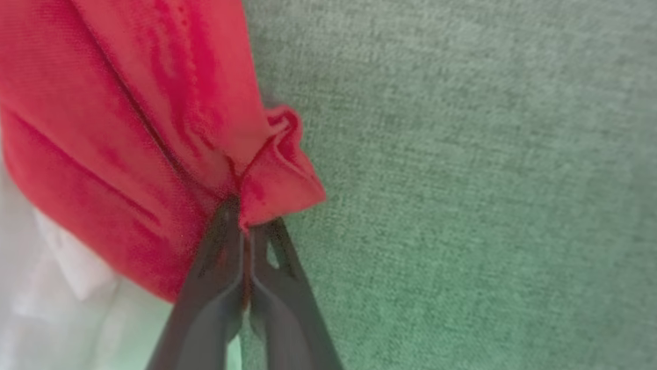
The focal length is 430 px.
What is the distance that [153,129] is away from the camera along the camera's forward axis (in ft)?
0.260

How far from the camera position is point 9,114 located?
6.8cm

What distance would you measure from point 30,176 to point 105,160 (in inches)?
0.55

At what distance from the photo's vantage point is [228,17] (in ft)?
0.238

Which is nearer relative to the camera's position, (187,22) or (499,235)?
(187,22)

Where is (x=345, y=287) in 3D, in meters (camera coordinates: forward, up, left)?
(0.101, -0.022, -0.003)

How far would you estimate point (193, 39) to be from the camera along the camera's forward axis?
0.073 meters

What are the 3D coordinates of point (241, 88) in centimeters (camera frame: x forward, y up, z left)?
(7.6, 1.7, 1.6)

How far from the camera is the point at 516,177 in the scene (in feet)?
0.308

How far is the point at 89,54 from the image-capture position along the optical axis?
0.070 meters

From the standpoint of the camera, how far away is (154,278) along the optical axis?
8.4cm

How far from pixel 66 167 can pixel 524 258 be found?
94 millimetres

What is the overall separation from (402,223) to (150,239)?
0.052 metres

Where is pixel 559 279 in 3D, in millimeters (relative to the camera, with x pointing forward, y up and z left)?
(102, -19, -47)

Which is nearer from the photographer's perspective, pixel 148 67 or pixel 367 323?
pixel 148 67

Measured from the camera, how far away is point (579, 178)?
0.311 ft

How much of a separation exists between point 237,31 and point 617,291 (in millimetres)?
94

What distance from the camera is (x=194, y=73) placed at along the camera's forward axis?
7.5 centimetres

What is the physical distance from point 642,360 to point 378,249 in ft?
0.206

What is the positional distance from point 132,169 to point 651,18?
0.325ft
